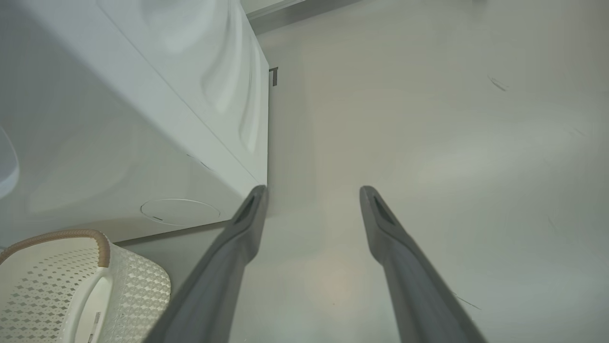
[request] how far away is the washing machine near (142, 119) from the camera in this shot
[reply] About 7.8 in.
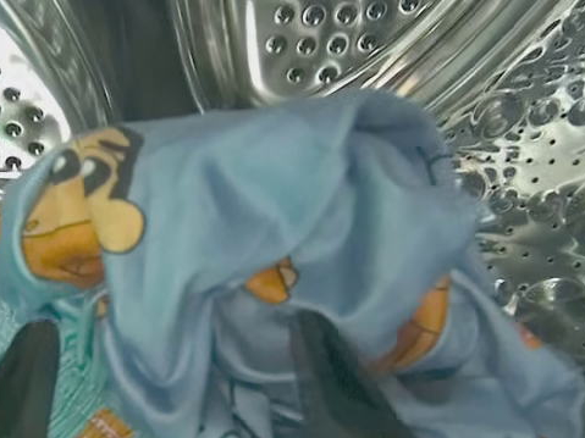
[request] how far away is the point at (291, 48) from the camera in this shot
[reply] About 11.7 in.
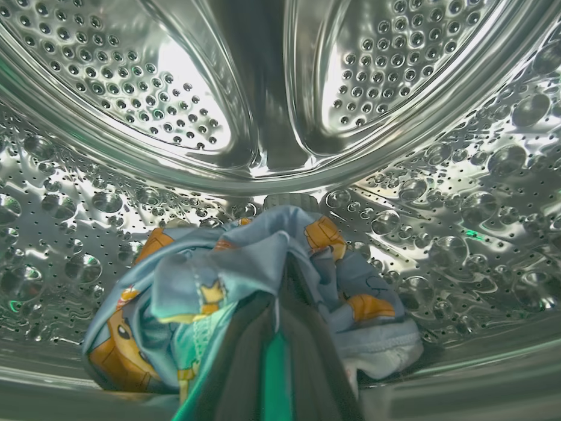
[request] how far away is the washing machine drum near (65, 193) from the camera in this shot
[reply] About 9.8 in.
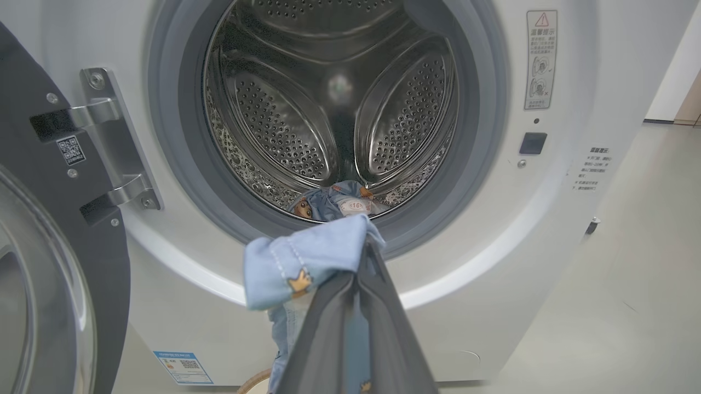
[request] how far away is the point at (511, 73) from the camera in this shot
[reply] About 9.2 in.
